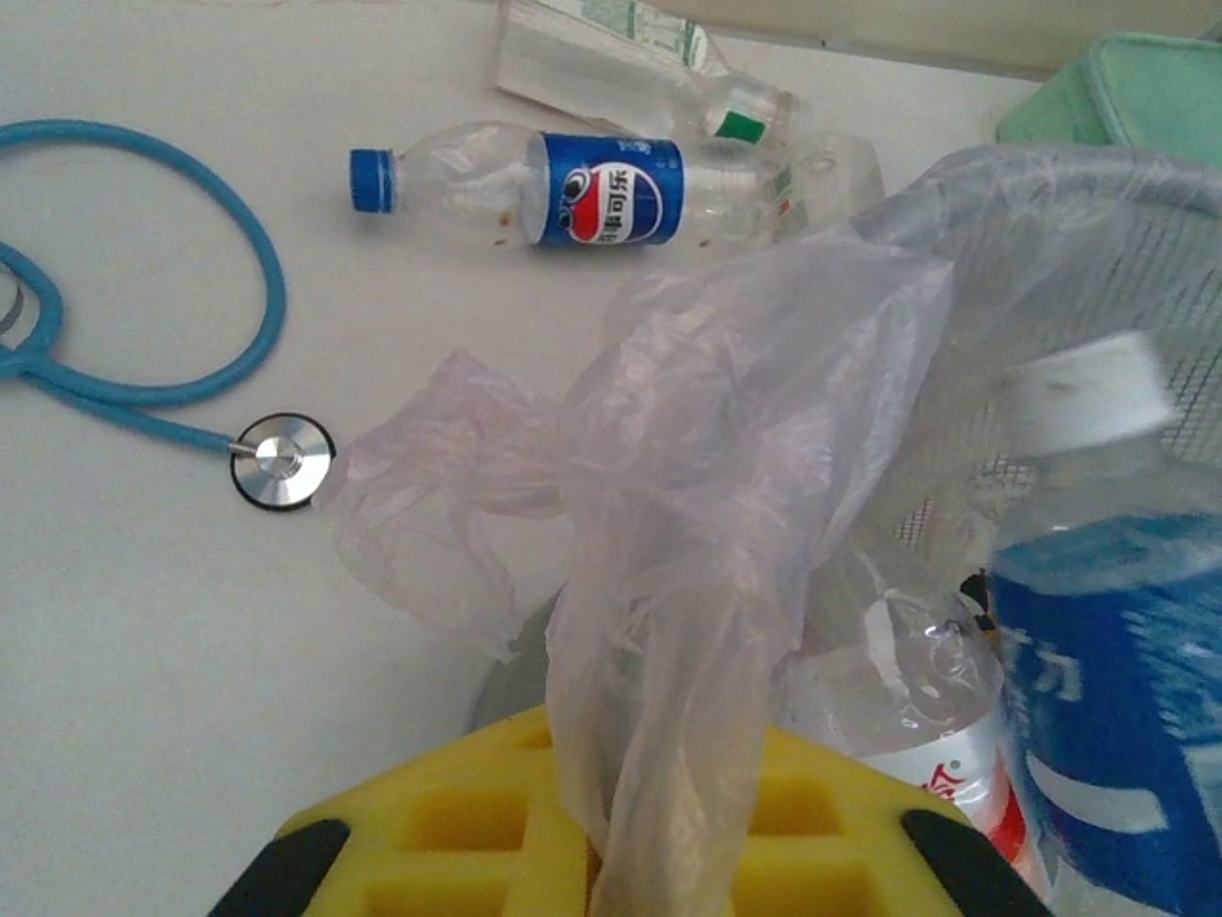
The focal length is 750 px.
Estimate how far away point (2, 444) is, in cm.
31.1
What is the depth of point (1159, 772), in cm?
14.7
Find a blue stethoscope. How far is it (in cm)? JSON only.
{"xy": [281, 457], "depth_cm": 34.1}
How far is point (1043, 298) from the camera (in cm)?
15.5
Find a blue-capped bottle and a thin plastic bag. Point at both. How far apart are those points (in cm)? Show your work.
Blue-capped bottle: at (489, 182), depth ≈ 37.4 cm
Thin plastic bag: at (718, 447), depth ≈ 8.8 cm
Difference across the image ≈ 15.5 cm
Depth difference = 37.4 - 8.8 = 28.6 cm
Distance = √(difference across the image² + depth difference²) = √(15.5² + 28.6²) = 32.5 cm
